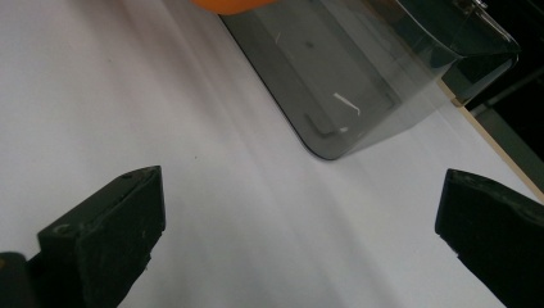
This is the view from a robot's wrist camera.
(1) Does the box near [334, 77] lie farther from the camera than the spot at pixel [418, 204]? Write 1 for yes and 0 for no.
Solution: 0
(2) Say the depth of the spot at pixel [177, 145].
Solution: 14.9 cm
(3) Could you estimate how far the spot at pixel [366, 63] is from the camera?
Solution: 14.2 cm
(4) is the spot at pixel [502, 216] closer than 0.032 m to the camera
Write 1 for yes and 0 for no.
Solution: 0
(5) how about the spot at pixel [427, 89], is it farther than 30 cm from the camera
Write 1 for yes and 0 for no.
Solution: 0
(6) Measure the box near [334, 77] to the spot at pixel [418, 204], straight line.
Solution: 12.7 cm
